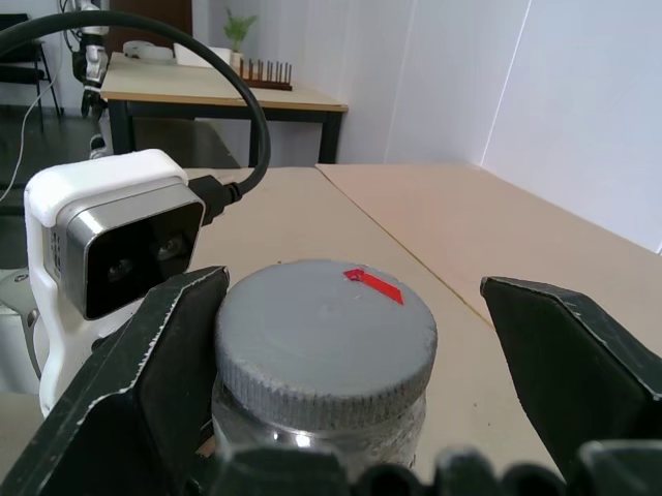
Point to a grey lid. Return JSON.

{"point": [325, 329]}

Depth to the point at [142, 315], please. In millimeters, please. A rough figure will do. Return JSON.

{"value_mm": 70}

